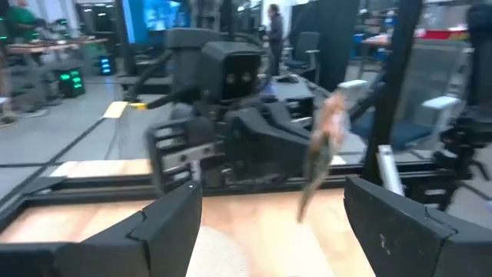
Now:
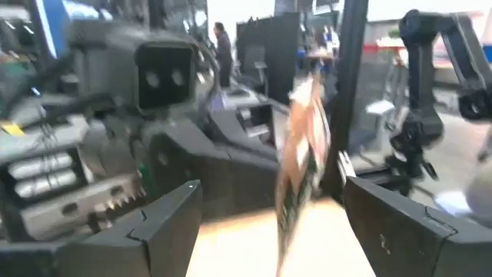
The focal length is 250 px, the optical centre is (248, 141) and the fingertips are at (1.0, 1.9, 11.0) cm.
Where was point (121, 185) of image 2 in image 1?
[208, 147]
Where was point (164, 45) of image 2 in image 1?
[240, 54]
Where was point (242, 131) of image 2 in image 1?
[290, 119]
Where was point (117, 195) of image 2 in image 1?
[206, 153]
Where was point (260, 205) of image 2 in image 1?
[298, 173]
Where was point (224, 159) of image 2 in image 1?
[277, 137]
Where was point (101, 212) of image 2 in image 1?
[197, 162]
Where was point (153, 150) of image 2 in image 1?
[231, 127]
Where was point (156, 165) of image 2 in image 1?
[233, 136]
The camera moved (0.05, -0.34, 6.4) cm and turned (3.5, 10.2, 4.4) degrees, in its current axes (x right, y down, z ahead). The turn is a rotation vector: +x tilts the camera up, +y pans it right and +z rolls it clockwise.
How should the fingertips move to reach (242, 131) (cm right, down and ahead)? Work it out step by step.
Match in image 1: (290, 119)
Lens distortion: small
Without the rotation = (290, 119) rotated by (-3.5, -10.2, -4.4) degrees = (244, 133)
Parallax in x = 244 - 242 = 2 px, too small to triangulate
Depth ≈ 15.7 cm
Right of the camera = (x - centre x) × depth / focal length = (242 - 248) × 15.7 / 250 = -0.4 cm
Down from the camera = (y - centre y) × depth / focal length = (131 - 141) × 15.7 / 250 = -0.6 cm
Offset = (right, down, depth) - fingertips = (-0.4, -0.6, 15.7) - (1.0, 1.9, 11.0) = (-1.4, -2.5, 4.7) cm
Between the fingers? no
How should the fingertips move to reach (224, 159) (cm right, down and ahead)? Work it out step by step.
Match in image 1: (277, 137)
Lens distortion: small
Without the rotation = (277, 137) rotated by (-3.5, -10.2, -4.4) degrees = (233, 152)
Parallax in x = 233 - 224 = 9 px, too small to triangulate
Depth ≈ 11.9 cm
Right of the camera = (x - centre x) × depth / focal length = (224 - 248) × 11.9 / 250 = -1.1 cm
Down from the camera = (y - centre y) × depth / focal length = (159 - 141) × 11.9 / 250 = 0.9 cm
Offset = (right, down, depth) - fingertips = (-1.1, 0.9, 11.9) - (1.0, 1.9, 11.0) = (-2.1, -1.0, 0.9) cm
Between the fingers? maybe
